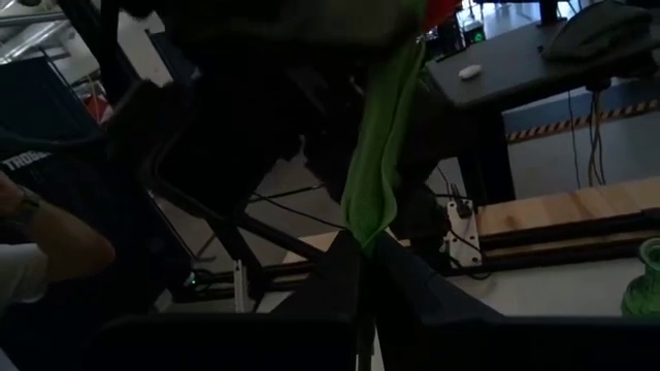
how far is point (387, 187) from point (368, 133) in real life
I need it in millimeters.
15 mm.
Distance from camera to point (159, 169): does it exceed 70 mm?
Yes.
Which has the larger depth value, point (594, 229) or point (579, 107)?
Point (579, 107).
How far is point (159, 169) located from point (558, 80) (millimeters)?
874 mm.
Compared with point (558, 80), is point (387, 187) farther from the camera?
No.
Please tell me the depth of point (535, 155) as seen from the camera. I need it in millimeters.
2144 mm.
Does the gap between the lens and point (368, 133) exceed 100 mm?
No.
